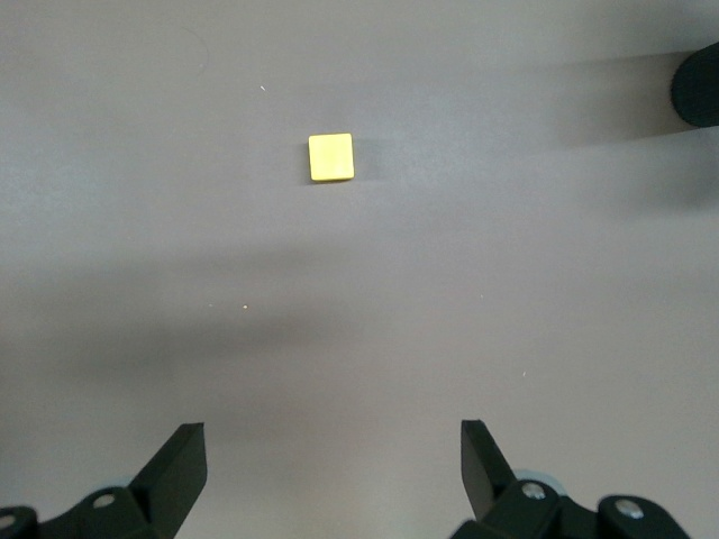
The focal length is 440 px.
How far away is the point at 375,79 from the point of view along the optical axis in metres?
0.531

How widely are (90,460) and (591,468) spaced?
72.0cm

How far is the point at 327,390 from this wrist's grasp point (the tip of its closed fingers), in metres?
0.449

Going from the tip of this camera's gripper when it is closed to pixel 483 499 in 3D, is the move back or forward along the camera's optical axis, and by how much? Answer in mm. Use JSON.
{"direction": "back", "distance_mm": 40}

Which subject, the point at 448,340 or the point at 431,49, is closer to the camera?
the point at 431,49

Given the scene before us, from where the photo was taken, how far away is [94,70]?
518mm

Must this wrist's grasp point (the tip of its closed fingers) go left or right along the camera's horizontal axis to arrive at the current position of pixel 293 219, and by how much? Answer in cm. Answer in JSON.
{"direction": "left", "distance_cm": 7.7}

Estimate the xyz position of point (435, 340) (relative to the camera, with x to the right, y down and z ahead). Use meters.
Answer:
(0.099, 0.095, 0.592)

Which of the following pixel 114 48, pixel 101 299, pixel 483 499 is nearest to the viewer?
pixel 483 499

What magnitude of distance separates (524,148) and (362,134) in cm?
20.7

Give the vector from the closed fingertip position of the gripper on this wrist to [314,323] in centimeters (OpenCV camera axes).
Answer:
(-5.4, 1.1, 41.8)

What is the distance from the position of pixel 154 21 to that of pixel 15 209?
29.2 centimetres

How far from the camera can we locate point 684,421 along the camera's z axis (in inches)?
24.59

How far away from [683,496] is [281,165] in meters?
0.756

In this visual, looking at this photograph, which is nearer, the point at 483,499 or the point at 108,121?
the point at 483,499

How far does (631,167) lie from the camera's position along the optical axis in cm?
56.0

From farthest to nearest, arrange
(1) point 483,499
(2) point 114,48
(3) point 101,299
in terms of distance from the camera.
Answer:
(3) point 101,299 > (2) point 114,48 > (1) point 483,499

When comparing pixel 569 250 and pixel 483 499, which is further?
pixel 569 250

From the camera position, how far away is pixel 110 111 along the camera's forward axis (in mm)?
527

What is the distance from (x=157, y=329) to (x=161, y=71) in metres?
0.326

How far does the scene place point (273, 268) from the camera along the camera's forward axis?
1.862ft

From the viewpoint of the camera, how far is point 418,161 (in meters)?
0.550

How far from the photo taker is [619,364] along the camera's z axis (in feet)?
1.990

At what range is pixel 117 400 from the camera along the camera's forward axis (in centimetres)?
59.1

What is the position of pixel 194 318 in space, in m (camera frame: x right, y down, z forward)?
(-0.222, 0.062, 0.575)

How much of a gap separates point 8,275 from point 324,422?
45.6 centimetres

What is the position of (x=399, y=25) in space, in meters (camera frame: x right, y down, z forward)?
(0.045, -0.297, 0.521)
